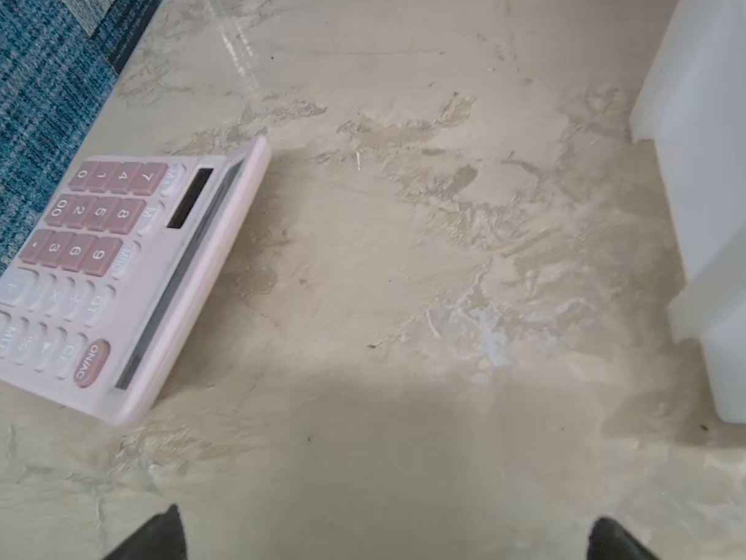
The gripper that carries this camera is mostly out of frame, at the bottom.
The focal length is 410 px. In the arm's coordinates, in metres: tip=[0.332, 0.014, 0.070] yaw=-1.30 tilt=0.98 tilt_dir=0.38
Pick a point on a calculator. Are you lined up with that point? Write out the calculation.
Calculator: at (105, 288)
Spot straight below the gripper: (406, 546)
Gap right in the picture ≈ -0.124 m
Gap up in the picture ≈ 0.092 m
Picture right, in the arm's axes = (cos(yaw), sin(yaw)) = (cos(-1.30), sin(-1.30)) = (0.267, -0.964)
Picture up, in the arm's axes = (-sin(yaw), cos(yaw)) = (0.964, 0.267)
Move = gap right · picture right + gap up · picture up = -0.124 · (0.267, -0.964) + 0.092 · (0.964, 0.267) = (0.056, 0.144) m
Goal = tip + move = (0.332, 0.014) + (0.056, 0.144) = (0.388, 0.158) m
Distance to move = √(0.056² + 0.144²) = 0.155 m
Lined up (within 0.02 m)? 0.155 ≥ 0.02, so no
